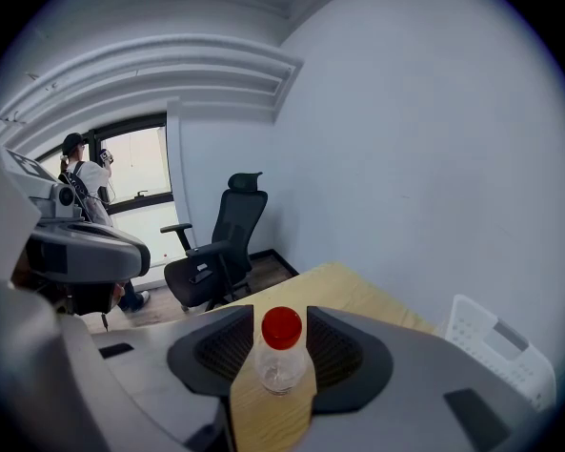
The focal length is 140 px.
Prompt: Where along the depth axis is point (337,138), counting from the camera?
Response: approximately 31.9 in

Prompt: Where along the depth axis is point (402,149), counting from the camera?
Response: approximately 20.3 in

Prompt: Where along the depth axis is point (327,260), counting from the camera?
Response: approximately 42.4 in

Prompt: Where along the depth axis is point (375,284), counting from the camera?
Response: approximately 28.8 in

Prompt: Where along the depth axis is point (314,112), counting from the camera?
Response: approximately 35.6 in

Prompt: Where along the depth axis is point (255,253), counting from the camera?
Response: approximately 72.2 in

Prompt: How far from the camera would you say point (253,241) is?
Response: approximately 69.3 in

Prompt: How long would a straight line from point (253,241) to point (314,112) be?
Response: approximately 57.7 in

